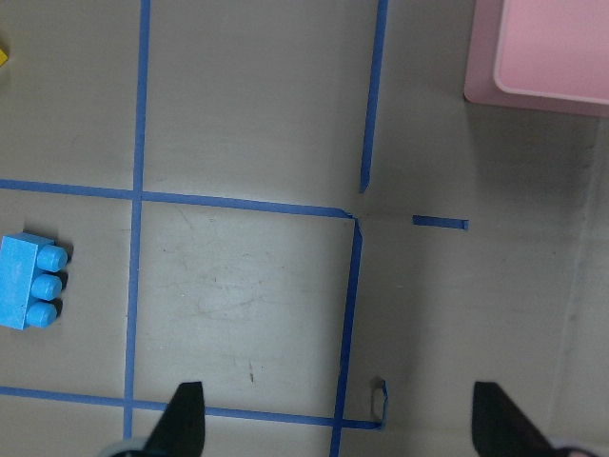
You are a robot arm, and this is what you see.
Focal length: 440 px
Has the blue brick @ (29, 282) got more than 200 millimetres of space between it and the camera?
Yes

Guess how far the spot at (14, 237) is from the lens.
426 millimetres

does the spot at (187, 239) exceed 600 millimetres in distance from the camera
No

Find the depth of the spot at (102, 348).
472 millimetres

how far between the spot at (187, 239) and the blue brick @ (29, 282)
156 millimetres

